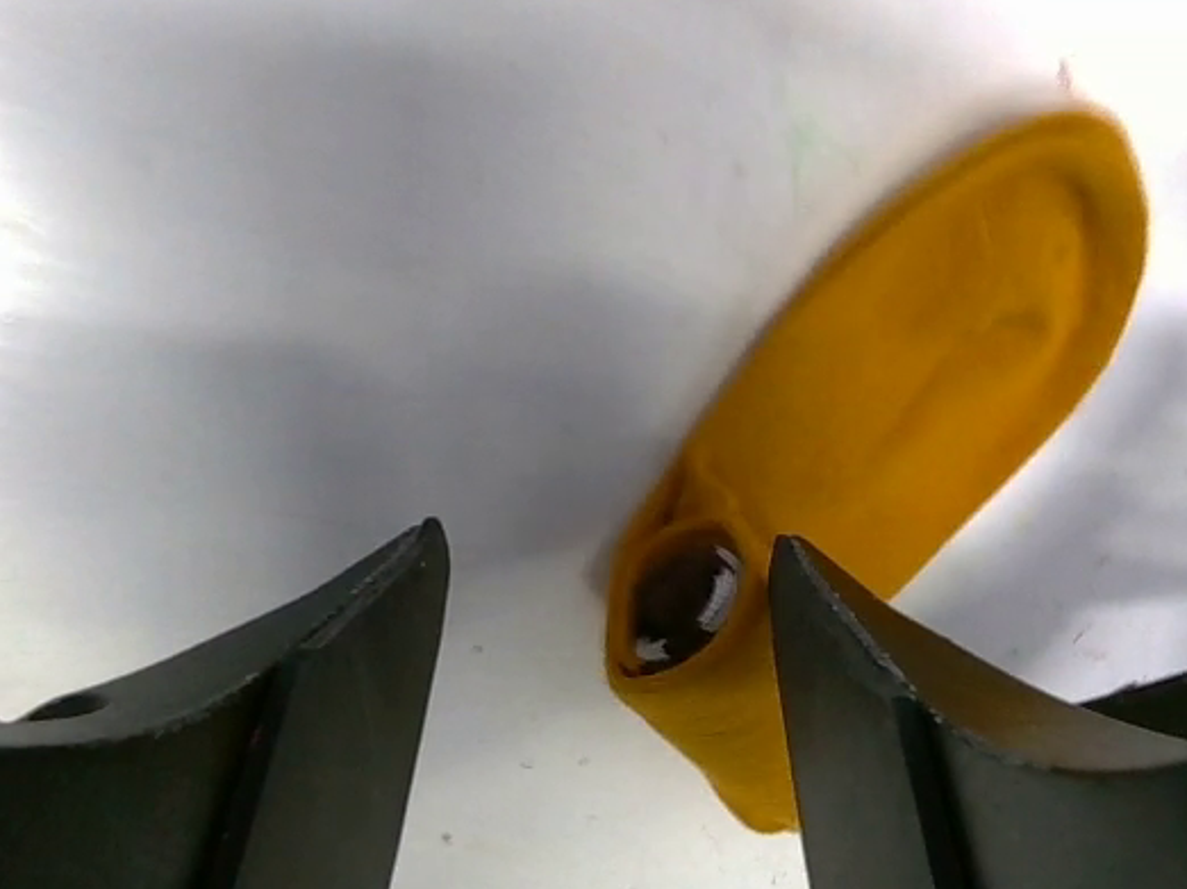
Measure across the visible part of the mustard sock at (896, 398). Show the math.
True size ≈ 15.2 cm
Opposite edges: (669, 739), (1089, 112)
Size in the image = √((1089 - 669)² + (739 - 112)²) = 755 px
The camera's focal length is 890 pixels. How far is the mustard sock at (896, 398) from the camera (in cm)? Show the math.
Depth = focal length · true size / size in the image = 890 · 15.2 / 755 = 17.9 cm
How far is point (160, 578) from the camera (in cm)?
14.3
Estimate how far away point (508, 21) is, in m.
0.130
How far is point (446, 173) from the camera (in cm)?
13.5
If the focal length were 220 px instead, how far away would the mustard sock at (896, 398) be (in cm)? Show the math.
Depth = focal length · true size / size in the image = 220 · 15.2 / 755 = 4.4 cm
